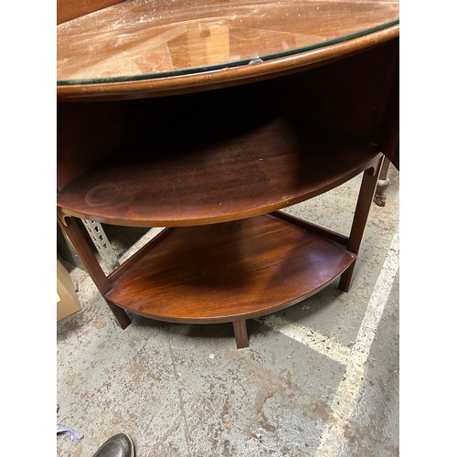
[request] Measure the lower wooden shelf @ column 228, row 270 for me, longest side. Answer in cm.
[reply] Probably 66.5 centimeters.
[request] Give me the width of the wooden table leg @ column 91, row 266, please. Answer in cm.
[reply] 3.4 centimeters
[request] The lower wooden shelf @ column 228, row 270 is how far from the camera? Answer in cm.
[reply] 101.1 centimeters.
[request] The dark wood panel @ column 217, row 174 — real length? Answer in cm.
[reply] Roughly 65.4 centimeters.
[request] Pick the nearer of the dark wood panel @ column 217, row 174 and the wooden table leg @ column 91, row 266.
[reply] The dark wood panel, by the look of it.
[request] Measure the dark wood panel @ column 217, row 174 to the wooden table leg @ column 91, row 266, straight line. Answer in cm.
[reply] It comes to 39.8 centimeters.
